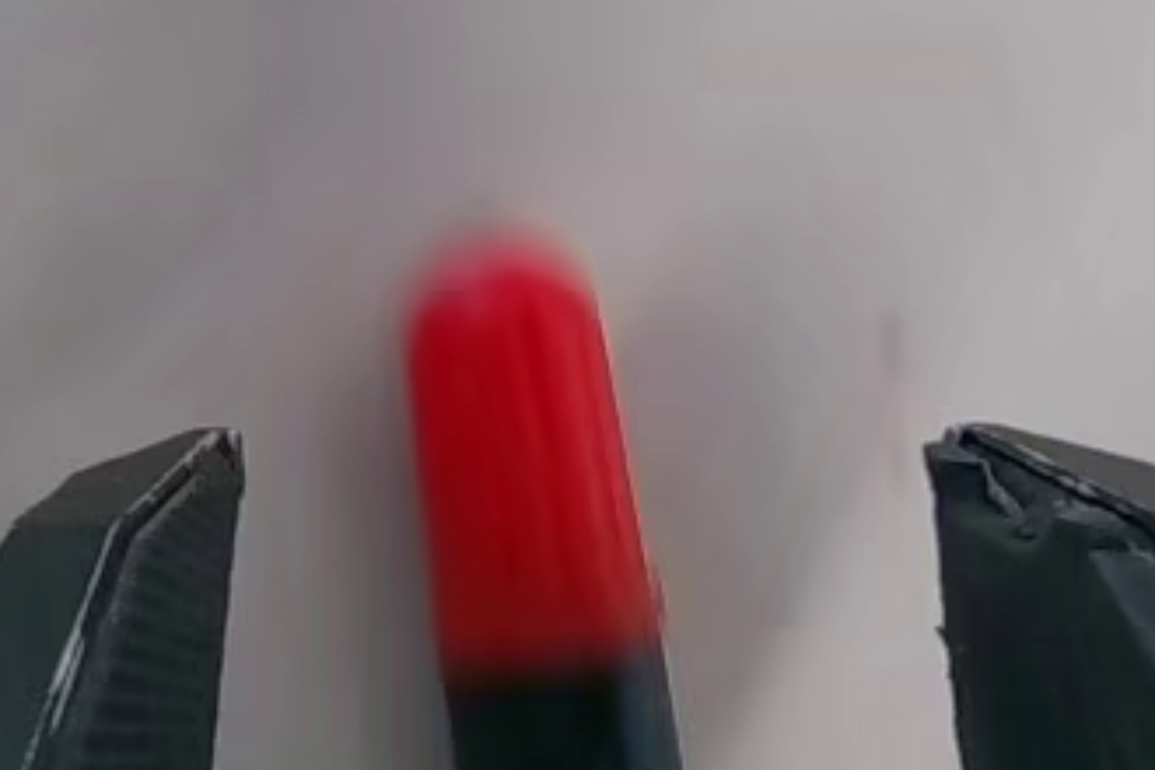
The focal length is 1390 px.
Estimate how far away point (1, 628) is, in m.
0.07
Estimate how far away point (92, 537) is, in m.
0.07
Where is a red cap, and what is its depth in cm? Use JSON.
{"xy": [512, 456], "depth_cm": 11.3}
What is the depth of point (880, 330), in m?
0.14
